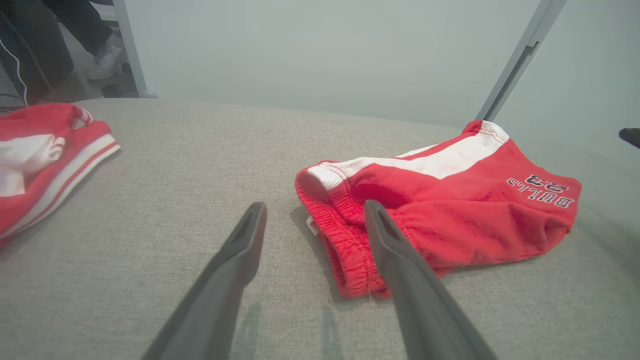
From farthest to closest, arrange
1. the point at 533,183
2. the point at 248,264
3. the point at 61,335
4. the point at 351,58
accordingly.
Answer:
the point at 351,58 → the point at 533,183 → the point at 61,335 → the point at 248,264

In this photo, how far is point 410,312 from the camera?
64 millimetres

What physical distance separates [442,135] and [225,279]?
0.401 m

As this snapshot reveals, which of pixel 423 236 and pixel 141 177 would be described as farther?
pixel 141 177

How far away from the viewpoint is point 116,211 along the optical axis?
7.57 inches

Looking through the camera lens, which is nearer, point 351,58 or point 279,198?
point 279,198

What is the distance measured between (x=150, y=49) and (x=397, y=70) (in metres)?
0.634

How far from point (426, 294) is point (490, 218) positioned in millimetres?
151

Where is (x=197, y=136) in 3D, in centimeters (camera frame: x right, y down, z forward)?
(-14.5, -6.6, 28.6)

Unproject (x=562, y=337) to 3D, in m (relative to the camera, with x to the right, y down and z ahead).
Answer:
(0.180, 0.108, 0.172)

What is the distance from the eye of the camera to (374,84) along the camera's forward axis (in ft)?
2.208

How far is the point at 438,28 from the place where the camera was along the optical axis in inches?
23.17

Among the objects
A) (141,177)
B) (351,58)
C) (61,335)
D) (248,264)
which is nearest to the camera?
(248,264)

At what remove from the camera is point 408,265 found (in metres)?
0.072

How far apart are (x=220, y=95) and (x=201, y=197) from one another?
0.559m

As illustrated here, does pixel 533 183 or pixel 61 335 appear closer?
pixel 61 335

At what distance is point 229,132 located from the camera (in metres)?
0.303

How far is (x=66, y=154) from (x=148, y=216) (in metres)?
0.091

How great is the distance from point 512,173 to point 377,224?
26.4 cm

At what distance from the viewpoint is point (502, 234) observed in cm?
18.3

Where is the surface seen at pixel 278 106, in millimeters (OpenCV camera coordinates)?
(-119, -246, 700)

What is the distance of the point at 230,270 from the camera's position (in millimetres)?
74

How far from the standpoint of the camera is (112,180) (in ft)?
0.711
